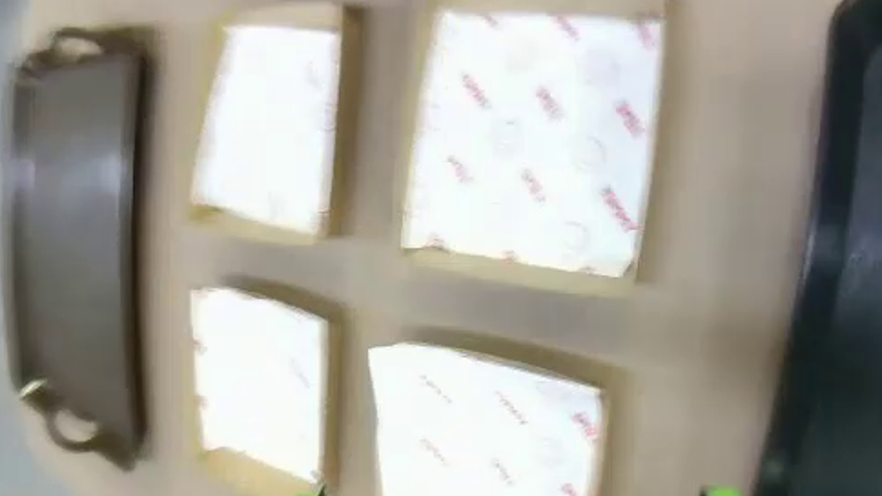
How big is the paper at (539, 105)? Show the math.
True size: about 13.3 cm
Edge pixels: (517, 262), (552, 14)
Size in the image = sqrt((552 - 517)^2 + (262 - 14)^2) = 250 px
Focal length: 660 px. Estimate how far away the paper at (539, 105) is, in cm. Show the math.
Distance from the camera = focal length * true size / size in the image = 660 * 13.3 / 250 = 35.1 cm
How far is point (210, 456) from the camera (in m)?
0.47
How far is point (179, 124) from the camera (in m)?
0.45
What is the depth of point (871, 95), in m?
0.25
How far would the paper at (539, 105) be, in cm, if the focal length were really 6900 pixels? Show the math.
Distance from the camera = focal length * true size / size in the image = 6900 * 13.3 / 250 = 367.1 cm
